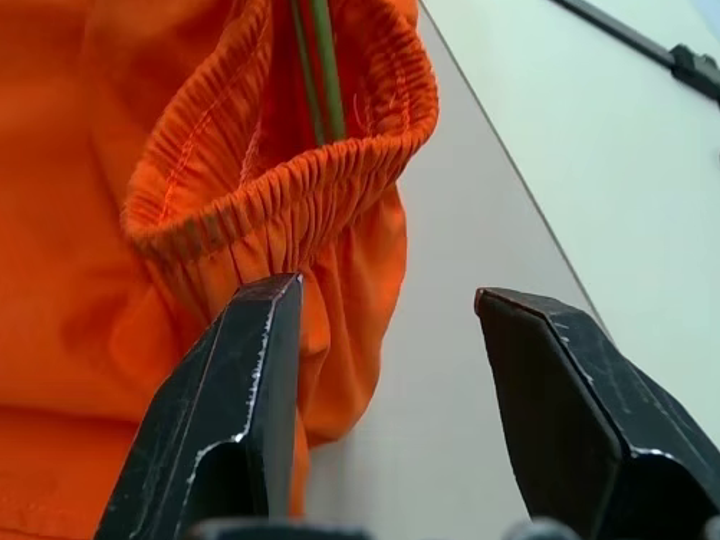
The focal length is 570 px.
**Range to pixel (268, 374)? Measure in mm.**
67 millimetres

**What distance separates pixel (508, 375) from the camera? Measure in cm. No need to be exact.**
9 centimetres

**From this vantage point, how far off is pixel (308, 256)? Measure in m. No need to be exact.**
0.11 metres

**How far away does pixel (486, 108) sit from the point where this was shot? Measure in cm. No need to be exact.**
36 centimetres

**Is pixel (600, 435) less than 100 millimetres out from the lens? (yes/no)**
Yes

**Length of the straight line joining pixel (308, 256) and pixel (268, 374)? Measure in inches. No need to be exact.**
2 inches

